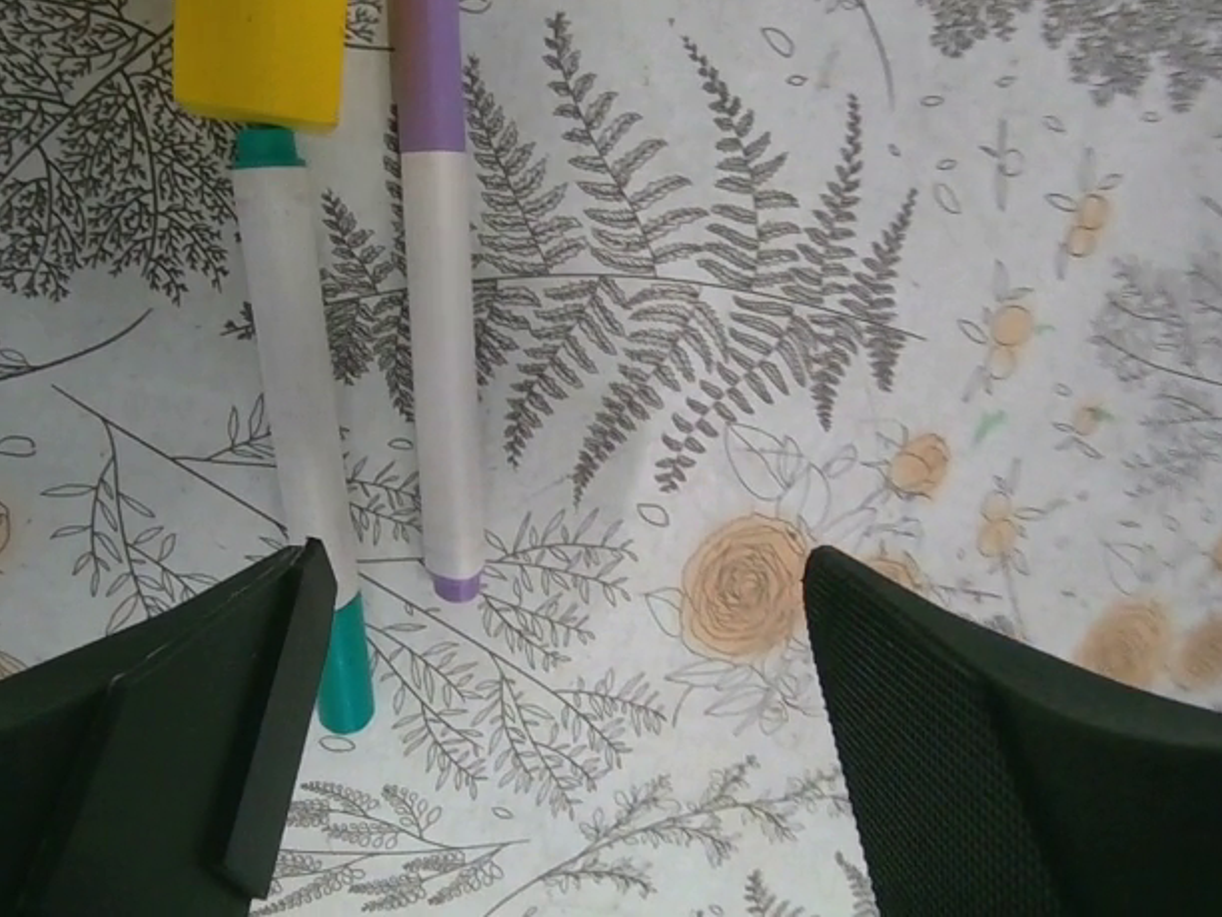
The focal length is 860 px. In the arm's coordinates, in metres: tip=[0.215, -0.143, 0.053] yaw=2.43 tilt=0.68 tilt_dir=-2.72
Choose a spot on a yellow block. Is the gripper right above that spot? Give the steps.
Yellow block: at (262, 6)
Going straight down, the gripper lands at: (497, 479)
Gap right in the image ≈ -0.042 m
Gap up in the image ≈ 0.088 m
Image right, in the arm's axes = (cos(yaw), sin(yaw)) = (cos(2.43), sin(2.43)) = (-0.757, 0.653)
Image up, in the arm's axes = (-sin(yaw), cos(yaw)) = (-0.653, -0.757)
Move = gap right · image right + gap up · image up = -0.042 · (-0.757, 0.653) + 0.088 · (-0.653, -0.757) = (-0.026, -0.094) m
New position = tip + move = (0.215, -0.143) + (-0.026, -0.094) = (0.189, -0.237) m
Distance to move = √((-0.026)² + (-0.094)²) = 0.098 m
Lined up (within 0.02 m)? 0.098 ≥ 0.02, so no
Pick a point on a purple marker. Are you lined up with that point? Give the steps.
Purple marker: at (456, 578)
Going straight down, the gripper lands at: (497, 479)
Gap right in the image ≈ -0.013 m
Gap up in the image ≈ -0.018 m
Image right, in the arm's axes = (cos(yaw), sin(yaw)) = (cos(2.43), sin(2.43)) = (-0.757, 0.653)
Image up, in the arm's axes = (-sin(yaw), cos(yaw)) = (-0.653, -0.757)
Move = gap right · image right + gap up · image up = -0.013 · (-0.757, 0.653) + (-0.018) · (-0.653, -0.757) = (0.022, 0.005) m
New position = tip + move = (0.215, -0.143) + (0.022, 0.005) = (0.237, -0.138) m
Distance to move = √(0.022² + 0.005²) = 0.023 m
Lined up (within 0.02 m)? 0.023 ≥ 0.02, so no
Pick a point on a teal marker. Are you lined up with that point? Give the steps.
Teal marker: at (274, 182)
Going straight down, the gripper lands at: (497, 479)
Gap right in the image ≈ -0.043 m
Gap up in the image ≈ 0.062 m
Image right, in the arm's axes = (cos(yaw), sin(yaw)) = (cos(2.43), sin(2.43)) = (-0.757, 0.653)
Image up, in the arm's axes = (-sin(yaw), cos(yaw)) = (-0.653, -0.757)
Move = gap right · image right + gap up · image up = -0.043 · (-0.757, 0.653) + 0.062 · (-0.653, -0.757) = (-0.008, -0.075) m
New position = tip + move = (0.215, -0.143) + (-0.008, -0.075) = (0.207, -0.218) m
Distance to move = √((-0.008)² + (-0.075)²) = 0.075 m
Lined up (within 0.02 m)? 0.075 ≥ 0.02, so no
